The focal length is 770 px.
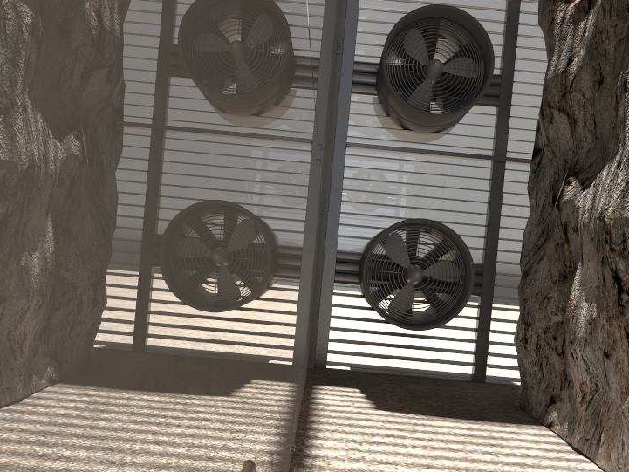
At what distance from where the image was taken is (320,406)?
9.00 meters

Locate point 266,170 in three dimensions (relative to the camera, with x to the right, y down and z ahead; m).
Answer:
(-0.10, -0.14, 1.66)

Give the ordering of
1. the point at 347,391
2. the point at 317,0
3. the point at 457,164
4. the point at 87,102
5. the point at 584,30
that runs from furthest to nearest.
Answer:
1. the point at 457,164
2. the point at 347,391
3. the point at 584,30
4. the point at 317,0
5. the point at 87,102

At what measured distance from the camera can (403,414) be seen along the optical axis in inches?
350

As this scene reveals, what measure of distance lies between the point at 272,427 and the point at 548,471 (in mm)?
4749

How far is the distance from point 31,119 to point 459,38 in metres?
11.6

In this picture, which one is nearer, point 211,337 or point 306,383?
point 211,337

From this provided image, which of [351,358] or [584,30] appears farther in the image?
[351,358]

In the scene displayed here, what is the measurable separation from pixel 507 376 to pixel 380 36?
586 cm

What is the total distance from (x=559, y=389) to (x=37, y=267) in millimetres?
9191

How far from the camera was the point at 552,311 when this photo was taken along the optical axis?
359 inches

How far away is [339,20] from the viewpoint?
11.5 meters

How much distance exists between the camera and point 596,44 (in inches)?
325

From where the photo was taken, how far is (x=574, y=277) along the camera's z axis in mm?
8739

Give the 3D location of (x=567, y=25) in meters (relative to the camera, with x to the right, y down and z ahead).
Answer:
(3.08, -2.55, 9.46)

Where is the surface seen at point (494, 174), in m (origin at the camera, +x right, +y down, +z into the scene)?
(2.87, -0.99, 12.35)

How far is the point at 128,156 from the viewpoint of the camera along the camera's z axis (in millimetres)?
558

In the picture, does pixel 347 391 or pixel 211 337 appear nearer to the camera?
pixel 211 337

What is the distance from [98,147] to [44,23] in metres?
0.11

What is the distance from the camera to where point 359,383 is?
36.2 ft

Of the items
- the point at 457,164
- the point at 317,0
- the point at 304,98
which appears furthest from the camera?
the point at 457,164

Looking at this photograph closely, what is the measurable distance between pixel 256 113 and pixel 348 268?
1101 cm

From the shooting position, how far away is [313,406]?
353 inches
